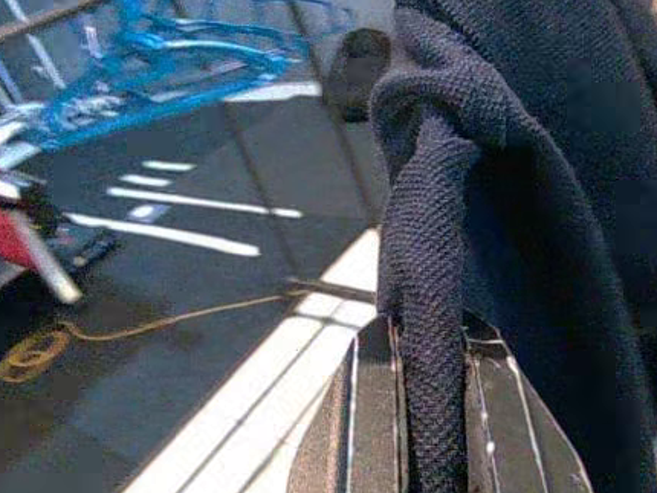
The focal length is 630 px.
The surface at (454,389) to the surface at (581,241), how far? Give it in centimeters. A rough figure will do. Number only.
5
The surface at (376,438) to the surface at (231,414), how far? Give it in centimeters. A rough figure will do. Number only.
124
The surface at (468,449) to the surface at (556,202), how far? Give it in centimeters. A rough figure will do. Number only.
5
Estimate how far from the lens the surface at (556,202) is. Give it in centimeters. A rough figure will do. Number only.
11
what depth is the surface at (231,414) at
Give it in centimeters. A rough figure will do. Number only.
126
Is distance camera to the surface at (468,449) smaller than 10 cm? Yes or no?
Yes.
